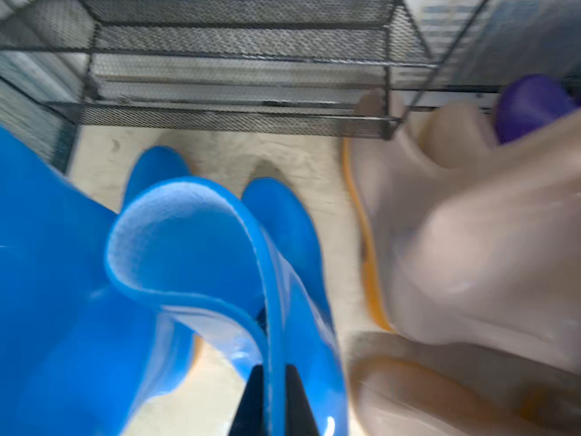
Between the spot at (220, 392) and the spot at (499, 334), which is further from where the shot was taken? spot at (220, 392)
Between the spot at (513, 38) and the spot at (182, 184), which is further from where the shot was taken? spot at (513, 38)
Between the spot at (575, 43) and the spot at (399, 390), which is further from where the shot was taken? spot at (575, 43)
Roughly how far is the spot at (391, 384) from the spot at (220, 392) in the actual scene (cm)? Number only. 16.8
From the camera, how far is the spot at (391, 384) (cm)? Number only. 27.3
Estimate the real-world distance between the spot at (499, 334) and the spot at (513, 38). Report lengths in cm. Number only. 29.8
